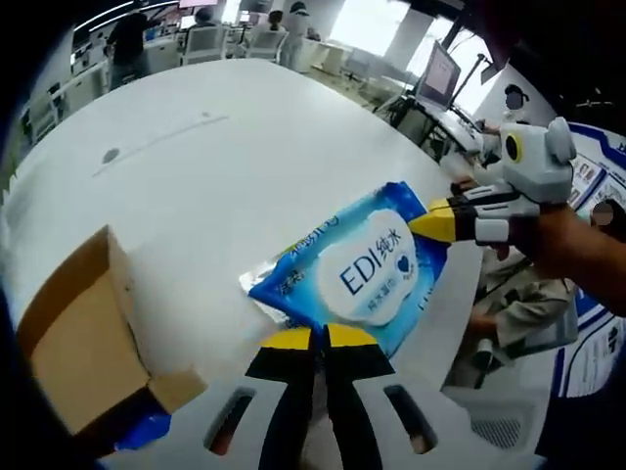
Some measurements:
Prompt: From where the camera sits, does the white table at pixel (196, 166) lie nearer than the blue wet-wipe pack at pixel (360, 271)? Write 1 for yes and 0 for no.
Response: 0

Prompt: In this picture, how far from the camera is the surface at (428, 337)?
Response: 21.2 centimetres

Prompt: i need the depth for the surface at (479, 310)
Response: 53.9 centimetres

Prompt: what is distance of the surface at (377, 68) to the camera
Response: 288.2 centimetres

Prompt: Find the distance between the white table at pixel (196, 166) and the blue wet-wipe pack at pixel (360, 271).
Response: 25.9 centimetres

Prompt: How far from the camera would you say the surface at (259, 72) is?
Response: 54.8 centimetres

